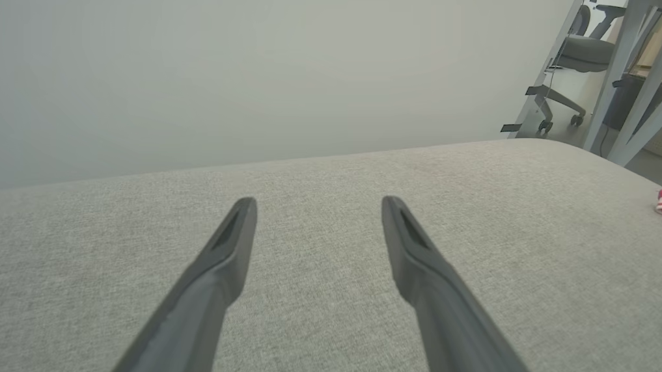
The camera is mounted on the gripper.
Distance from camera: which is greater, point <332, 230> or point <69, 136>? Reply in plain English. I'd go with point <69, 136>.
Less than 30 centimeters between the lens and point <296, 272>? yes
So how far is point <296, 272> from point <6, 224>? Use cm. Reply in plain English. It comes to 20.6 centimeters.
